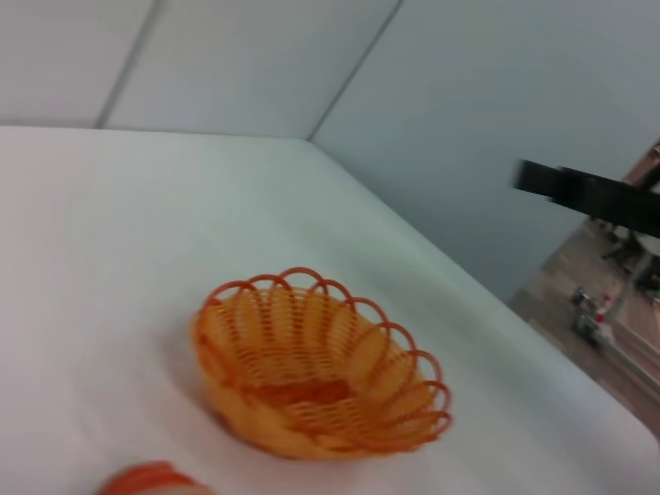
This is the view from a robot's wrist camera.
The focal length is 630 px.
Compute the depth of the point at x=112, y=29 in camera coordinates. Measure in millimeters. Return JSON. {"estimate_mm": 477}
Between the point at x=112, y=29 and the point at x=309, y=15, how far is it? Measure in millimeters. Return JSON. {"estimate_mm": 263}
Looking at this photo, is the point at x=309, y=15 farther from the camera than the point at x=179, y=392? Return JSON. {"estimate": true}
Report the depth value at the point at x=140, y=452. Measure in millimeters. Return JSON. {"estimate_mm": 302}
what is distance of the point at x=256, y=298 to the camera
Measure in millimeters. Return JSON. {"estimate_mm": 414}
